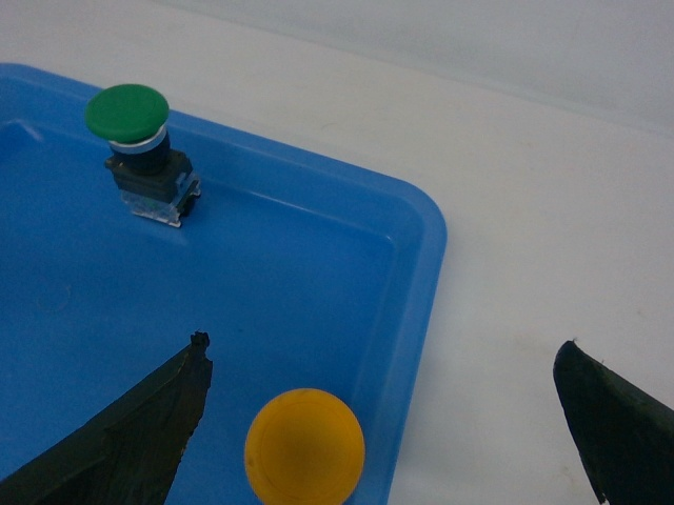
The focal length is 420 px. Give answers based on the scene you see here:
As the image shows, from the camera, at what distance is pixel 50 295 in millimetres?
224

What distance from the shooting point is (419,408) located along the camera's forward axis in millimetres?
214

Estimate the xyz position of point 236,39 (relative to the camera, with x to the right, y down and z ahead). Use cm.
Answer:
(-9.7, -19.8, 37.0)

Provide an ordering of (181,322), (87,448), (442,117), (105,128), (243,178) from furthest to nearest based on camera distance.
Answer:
(442,117), (243,178), (181,322), (105,128), (87,448)

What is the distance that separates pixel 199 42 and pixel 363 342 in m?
0.304

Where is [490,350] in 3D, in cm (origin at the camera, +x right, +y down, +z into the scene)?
(8.1, 5.0, 23.5)

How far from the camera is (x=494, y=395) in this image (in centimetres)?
22.2

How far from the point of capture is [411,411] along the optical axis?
0.213 m

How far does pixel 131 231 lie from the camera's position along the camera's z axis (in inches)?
9.76

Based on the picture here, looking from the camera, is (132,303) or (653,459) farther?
(132,303)

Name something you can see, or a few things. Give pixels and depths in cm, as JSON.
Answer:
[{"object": "yellow-capped mushroom push button", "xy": [305, 447], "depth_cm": 12.9}]

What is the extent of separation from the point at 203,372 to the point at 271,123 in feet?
0.834

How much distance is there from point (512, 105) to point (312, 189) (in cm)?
21.1

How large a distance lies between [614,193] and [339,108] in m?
0.220

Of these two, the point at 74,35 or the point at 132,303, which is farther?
the point at 74,35

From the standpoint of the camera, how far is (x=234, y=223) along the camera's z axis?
26.0cm

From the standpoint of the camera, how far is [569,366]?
0.094m

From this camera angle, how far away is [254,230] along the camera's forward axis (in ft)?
0.849
